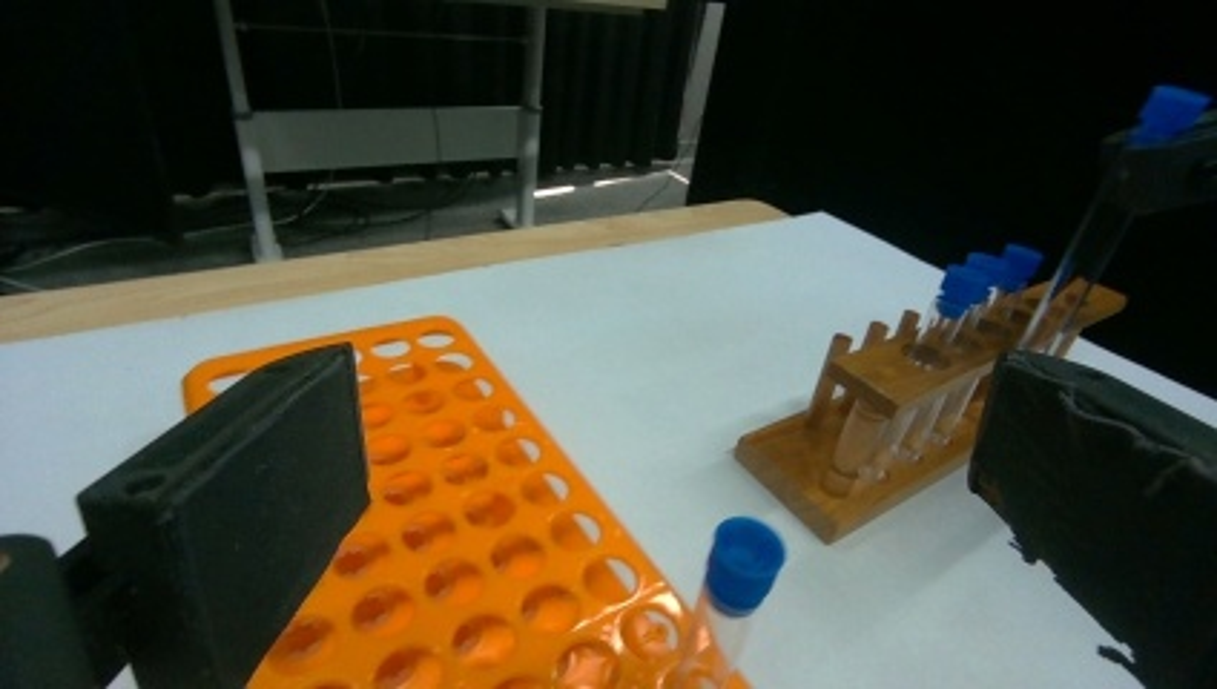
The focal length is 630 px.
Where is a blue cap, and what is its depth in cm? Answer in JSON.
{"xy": [750, 552], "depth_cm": 13.9}
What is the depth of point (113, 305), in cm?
40.9
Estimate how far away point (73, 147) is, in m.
1.42
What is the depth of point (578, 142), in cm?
249.6
